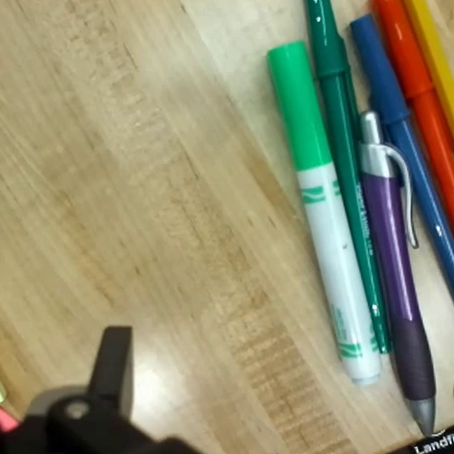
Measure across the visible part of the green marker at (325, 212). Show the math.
True span ≈ 13.7 cm
Edges: (285, 44), (366, 382)
Span in pixels = √((366 − 285)² + (382 − 44)²) = 348 px
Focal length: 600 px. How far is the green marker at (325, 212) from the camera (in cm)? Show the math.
Distance = focal length × true span / span in pixels = 600 × 13.7 / 348 = 23.6 cm
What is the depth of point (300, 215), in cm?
24.3
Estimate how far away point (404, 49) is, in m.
0.214
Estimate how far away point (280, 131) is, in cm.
23.5
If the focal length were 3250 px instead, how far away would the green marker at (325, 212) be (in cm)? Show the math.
Distance = focal length × true span / span in pixels = 3250 × 13.7 / 348 = 127.9 cm
